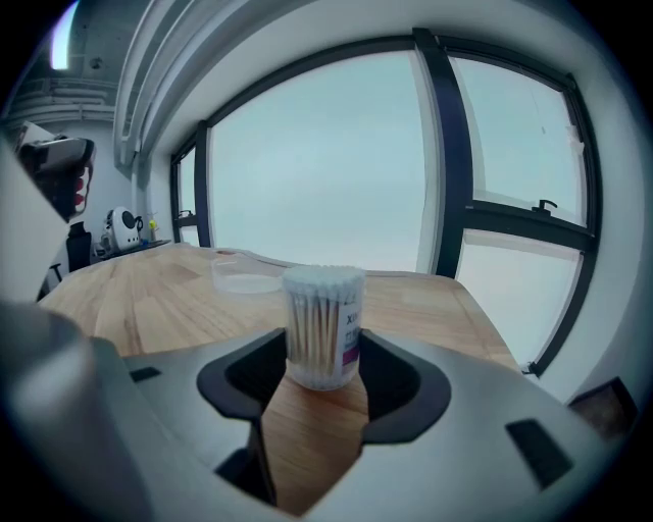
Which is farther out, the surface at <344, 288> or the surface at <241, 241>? The surface at <241, 241>, I'd say.
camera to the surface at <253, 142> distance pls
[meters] The surface at <253, 142> sits about 0.791 meters away.
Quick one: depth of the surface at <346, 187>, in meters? I'd estimate 0.643 meters.
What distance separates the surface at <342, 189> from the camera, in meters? About 0.653 meters.
